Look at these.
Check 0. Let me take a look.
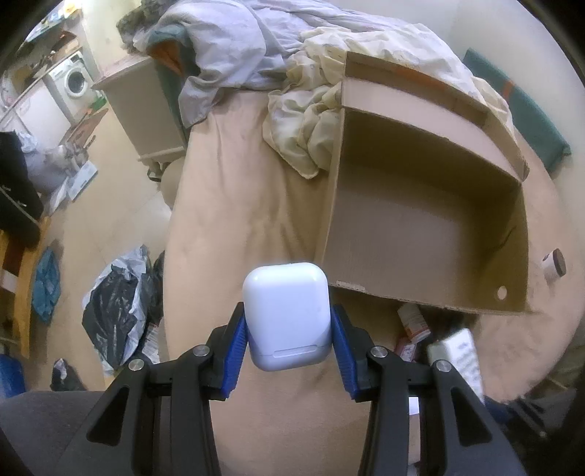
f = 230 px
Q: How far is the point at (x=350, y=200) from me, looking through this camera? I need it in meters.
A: About 0.293 m.
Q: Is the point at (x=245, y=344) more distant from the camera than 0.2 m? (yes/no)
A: No.
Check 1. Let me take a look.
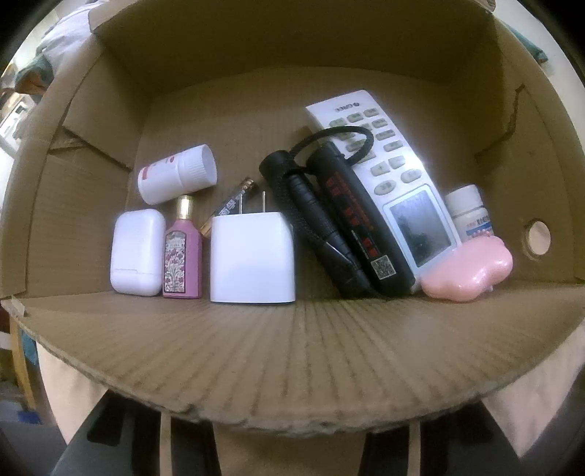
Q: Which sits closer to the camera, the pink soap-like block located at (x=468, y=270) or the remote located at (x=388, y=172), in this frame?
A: The nearer one is the pink soap-like block.
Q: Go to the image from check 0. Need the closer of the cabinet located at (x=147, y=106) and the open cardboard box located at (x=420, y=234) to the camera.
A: Looks like the open cardboard box.
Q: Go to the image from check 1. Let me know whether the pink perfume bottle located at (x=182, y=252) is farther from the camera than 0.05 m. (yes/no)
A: Yes.
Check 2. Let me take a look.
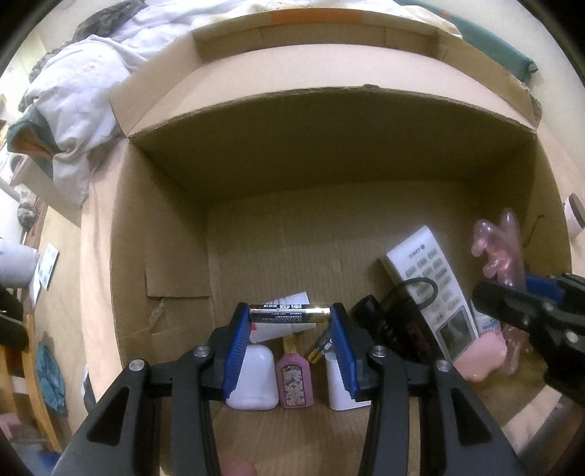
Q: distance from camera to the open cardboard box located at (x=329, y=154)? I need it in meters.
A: About 0.134 m from the camera.
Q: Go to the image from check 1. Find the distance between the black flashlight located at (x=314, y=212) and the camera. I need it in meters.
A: 0.110 m or so.
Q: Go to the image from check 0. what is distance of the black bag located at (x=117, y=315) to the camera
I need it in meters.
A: It's 0.511 m away.
